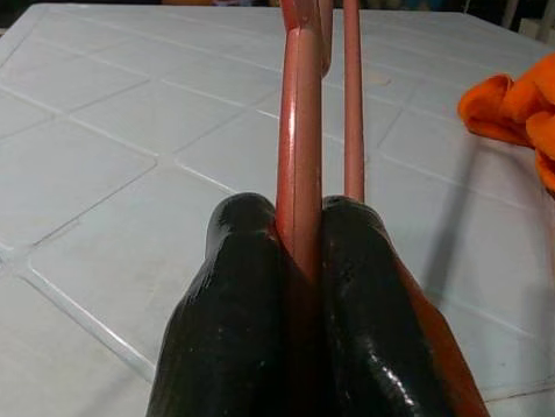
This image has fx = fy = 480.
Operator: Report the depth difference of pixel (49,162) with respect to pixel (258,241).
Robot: ~21.0 centimetres
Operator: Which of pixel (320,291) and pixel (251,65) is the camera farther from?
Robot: pixel (251,65)
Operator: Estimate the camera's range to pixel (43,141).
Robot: ~30.7 centimetres
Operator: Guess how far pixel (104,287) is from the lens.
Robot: ~19.5 centimetres
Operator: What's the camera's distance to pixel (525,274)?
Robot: ~23.0 centimetres
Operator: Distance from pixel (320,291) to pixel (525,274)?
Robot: ~19.0 centimetres
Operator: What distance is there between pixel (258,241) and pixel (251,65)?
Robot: ~44.8 centimetres
